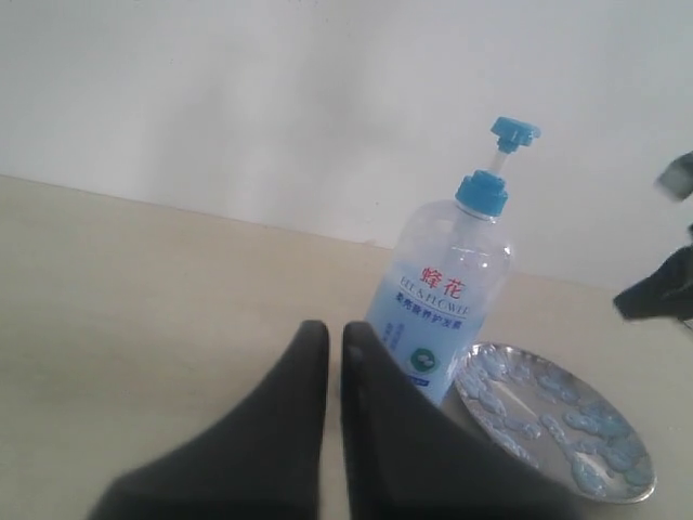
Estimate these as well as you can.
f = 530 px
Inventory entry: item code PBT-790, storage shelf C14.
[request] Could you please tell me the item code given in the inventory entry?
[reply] The item code is PBT-790.
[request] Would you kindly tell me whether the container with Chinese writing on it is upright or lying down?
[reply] It is upright.
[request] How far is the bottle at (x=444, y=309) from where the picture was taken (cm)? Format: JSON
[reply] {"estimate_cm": 37.0}
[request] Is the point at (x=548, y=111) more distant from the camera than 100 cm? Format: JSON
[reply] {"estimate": false}
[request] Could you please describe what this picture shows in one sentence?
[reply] A clear pump bottle with a blue top and a silvery oval dish stand on a pale surface in front of a plain whitish wall, with blurry dark gripper fingers in the foreground.
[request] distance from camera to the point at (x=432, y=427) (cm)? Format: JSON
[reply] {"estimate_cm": 7.5}
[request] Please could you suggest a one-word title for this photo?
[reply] Toiletries
